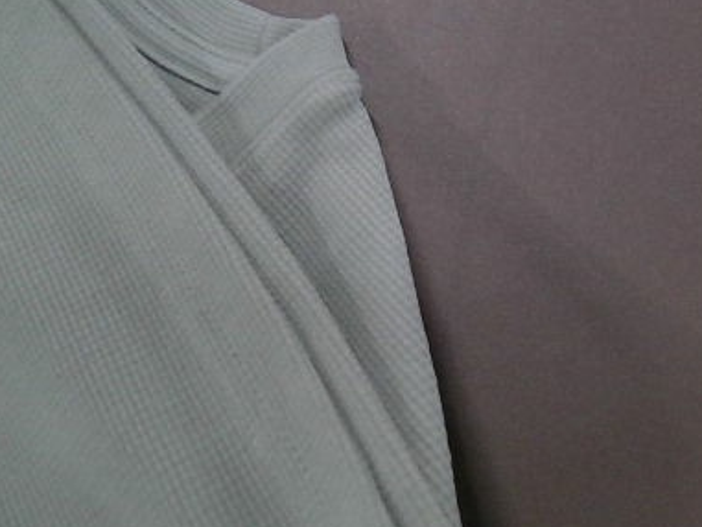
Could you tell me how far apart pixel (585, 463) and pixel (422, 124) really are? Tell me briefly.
About 3.7 in.

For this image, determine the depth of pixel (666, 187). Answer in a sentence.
I'd estimate 8.3 in.

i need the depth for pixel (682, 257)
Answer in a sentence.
I'd estimate 8.2 in.

